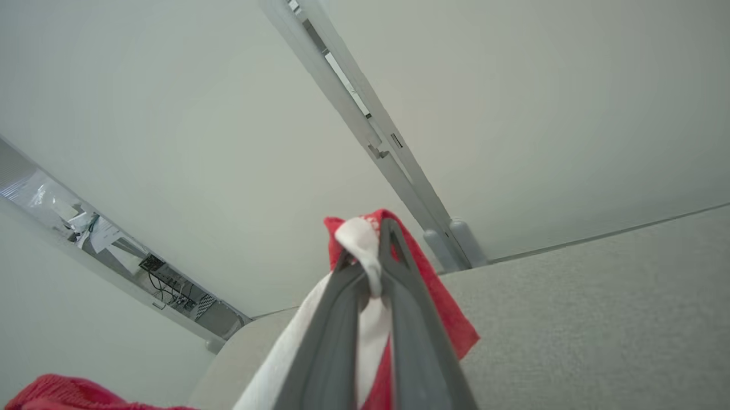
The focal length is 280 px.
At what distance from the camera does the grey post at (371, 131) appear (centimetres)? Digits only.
58.0

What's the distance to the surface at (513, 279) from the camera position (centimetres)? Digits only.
36.8

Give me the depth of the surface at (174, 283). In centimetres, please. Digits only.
161.3

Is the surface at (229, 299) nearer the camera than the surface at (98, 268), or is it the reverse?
surface at (98, 268)

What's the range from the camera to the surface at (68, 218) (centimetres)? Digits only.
101.1

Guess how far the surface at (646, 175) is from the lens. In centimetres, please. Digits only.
49.7

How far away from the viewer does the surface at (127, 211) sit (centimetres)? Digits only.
96.8

